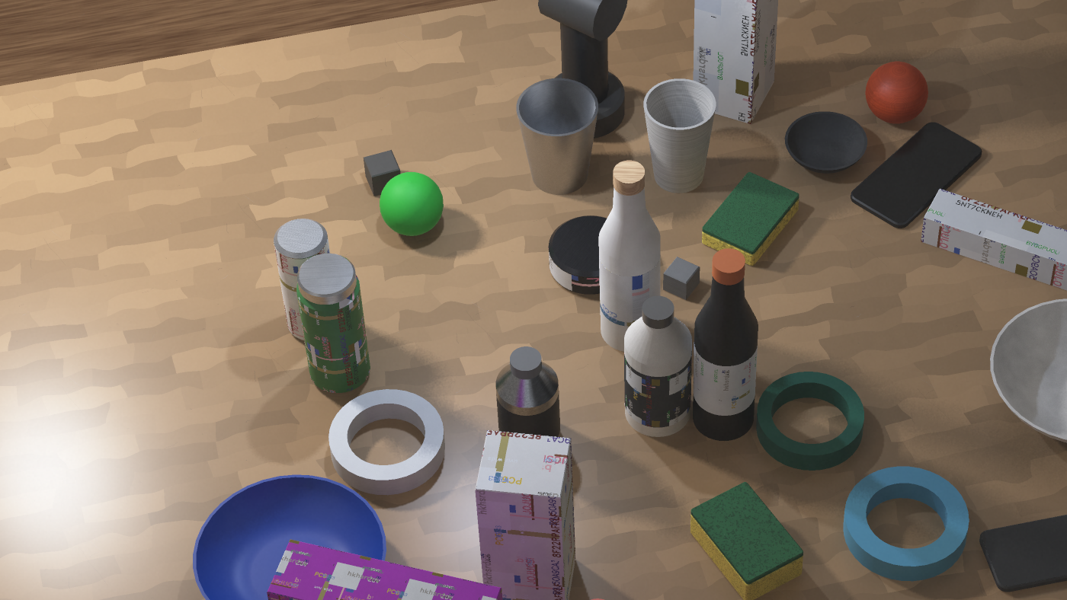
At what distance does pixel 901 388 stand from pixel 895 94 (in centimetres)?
36.1

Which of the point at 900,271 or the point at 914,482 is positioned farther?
the point at 900,271

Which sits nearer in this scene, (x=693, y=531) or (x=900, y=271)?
(x=693, y=531)

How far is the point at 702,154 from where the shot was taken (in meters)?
2.683

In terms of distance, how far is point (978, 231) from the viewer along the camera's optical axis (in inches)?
103.14

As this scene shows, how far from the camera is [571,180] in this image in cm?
270.8

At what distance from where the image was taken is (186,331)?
2619 mm

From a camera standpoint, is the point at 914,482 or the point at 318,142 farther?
the point at 318,142

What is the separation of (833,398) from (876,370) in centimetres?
6.3

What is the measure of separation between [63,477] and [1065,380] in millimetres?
987

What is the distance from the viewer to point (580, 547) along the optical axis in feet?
7.964

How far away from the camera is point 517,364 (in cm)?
241.9

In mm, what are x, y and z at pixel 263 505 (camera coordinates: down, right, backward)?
(196, -257, -2449)

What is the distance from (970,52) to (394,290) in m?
0.709

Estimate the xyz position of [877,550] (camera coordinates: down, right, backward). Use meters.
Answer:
(0.232, 0.319, -2.384)

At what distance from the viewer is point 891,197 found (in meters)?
2.696

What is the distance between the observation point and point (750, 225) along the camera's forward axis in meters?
2.654
